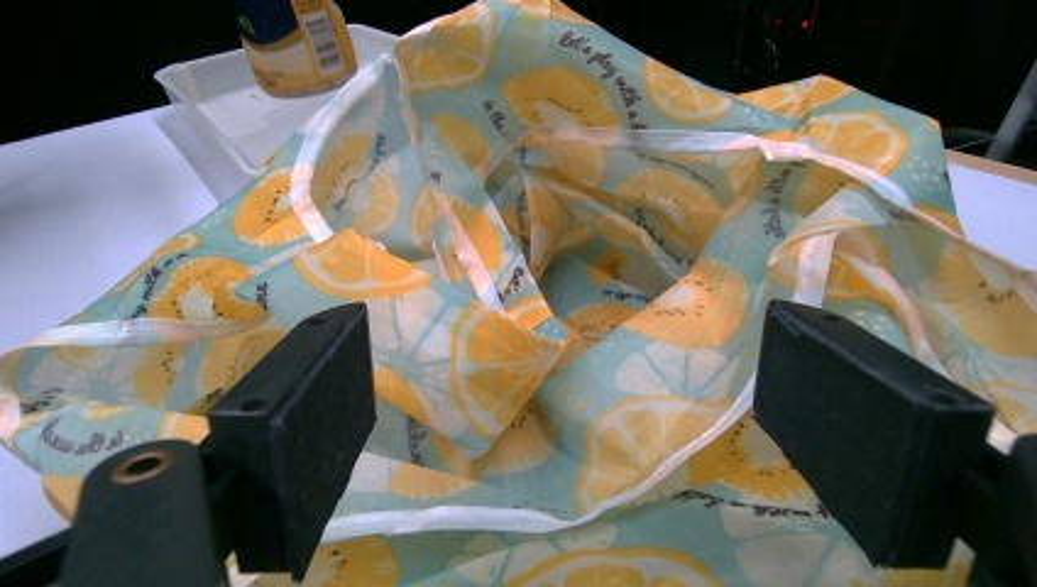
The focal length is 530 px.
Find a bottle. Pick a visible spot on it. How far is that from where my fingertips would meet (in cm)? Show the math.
Where the fingertips would meet: pixel (559, 324), depth ≈ 11.2 cm
Bottle: pixel (297, 42), depth ≈ 30.6 cm
Forward = object depth - fingertip depth = 30.6 - 11.2 = 19.4 cm
Right of the fingertips ≈ -13.6 cm
Down from the fingertips ≈ -15.1 cm
Straight-line distance = √(forward² + right² + down²) = √(19.4² + (-13.6)² + (-15.1)²) = 28.1 cm
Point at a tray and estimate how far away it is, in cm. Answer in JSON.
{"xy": [245, 118], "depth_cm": 48.3}
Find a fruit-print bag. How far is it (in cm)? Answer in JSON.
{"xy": [566, 209], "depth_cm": 23.2}
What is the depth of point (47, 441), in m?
0.160
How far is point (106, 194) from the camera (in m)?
0.389
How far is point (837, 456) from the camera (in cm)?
7.6
